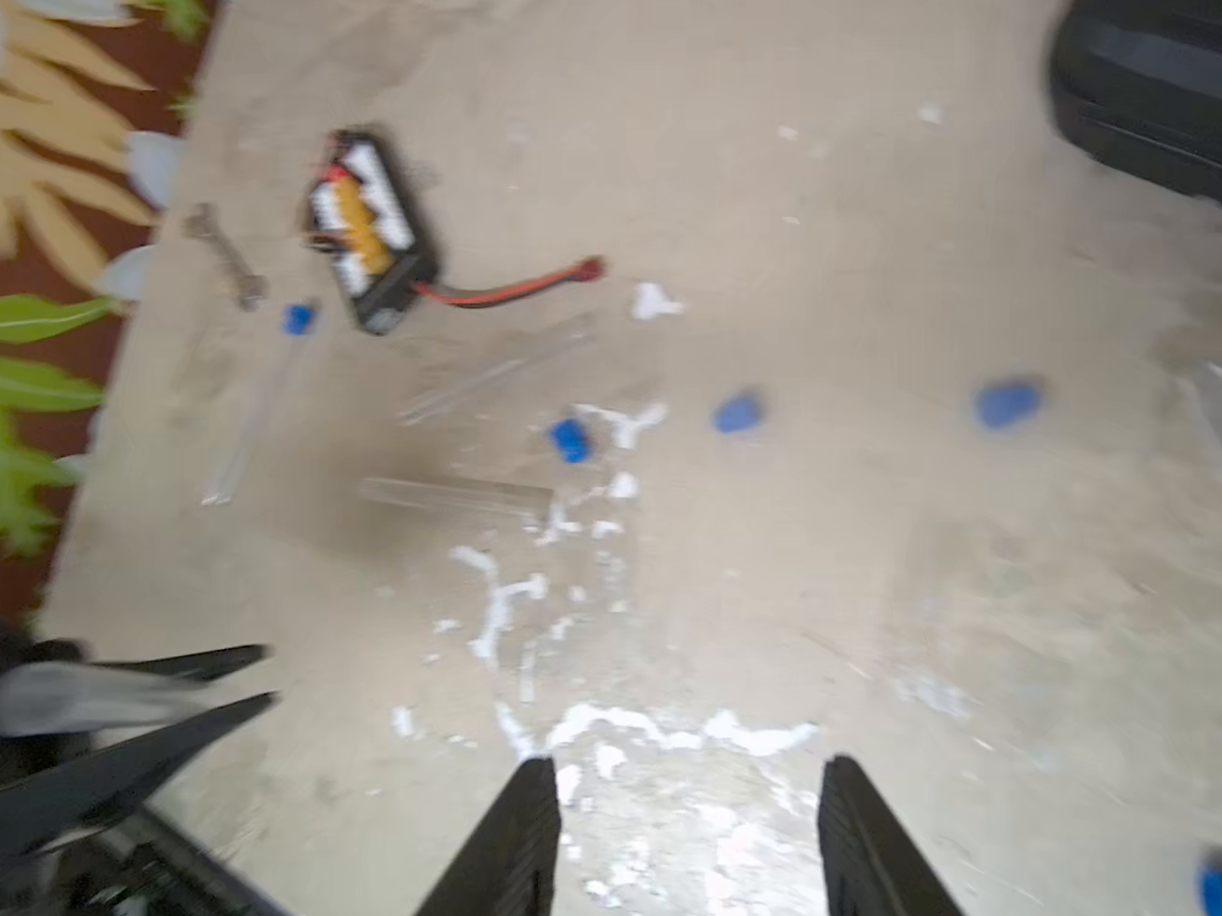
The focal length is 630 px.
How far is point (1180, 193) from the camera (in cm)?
25.5
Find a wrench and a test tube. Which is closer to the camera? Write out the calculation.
Wrench: pixel (248, 287), depth ~ 51.6 cm
Test tube: pixel (298, 317), depth ~ 46.5 cm
Compare the depths: 46.5 < 51.6
Answer: test tube
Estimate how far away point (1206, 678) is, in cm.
22.5
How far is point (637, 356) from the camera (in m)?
0.35
